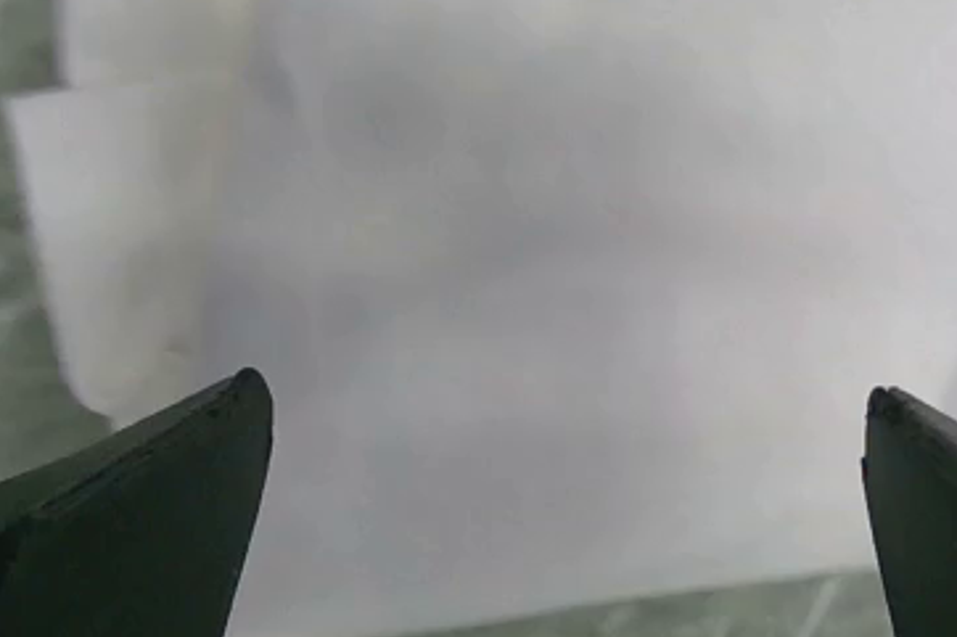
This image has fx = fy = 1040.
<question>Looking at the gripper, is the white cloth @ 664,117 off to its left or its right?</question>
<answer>Going by the photo, right.</answer>
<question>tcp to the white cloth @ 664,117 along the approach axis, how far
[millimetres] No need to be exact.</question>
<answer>103 mm in the pointing direction.</answer>
